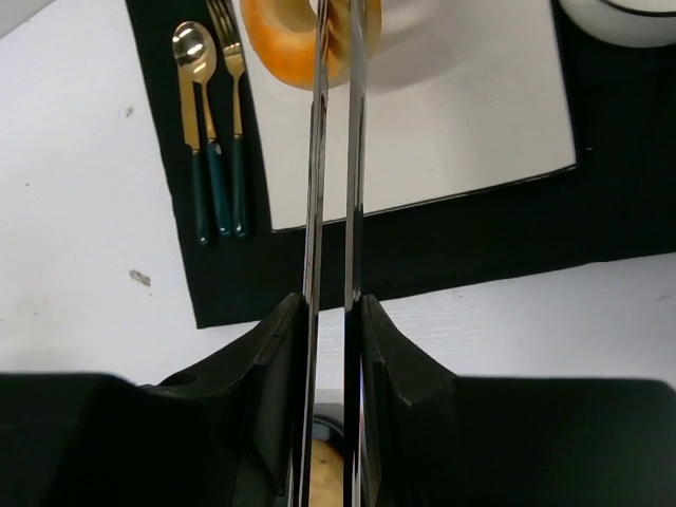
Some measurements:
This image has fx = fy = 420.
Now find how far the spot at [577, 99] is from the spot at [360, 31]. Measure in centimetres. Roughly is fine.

13 cm.

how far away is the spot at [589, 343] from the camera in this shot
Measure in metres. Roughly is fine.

0.26 m.

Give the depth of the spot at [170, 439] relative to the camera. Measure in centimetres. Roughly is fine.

5 cm.

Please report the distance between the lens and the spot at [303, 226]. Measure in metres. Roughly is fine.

0.31 m.

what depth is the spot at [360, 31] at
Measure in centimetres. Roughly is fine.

20 cm.

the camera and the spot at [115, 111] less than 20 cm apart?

No.

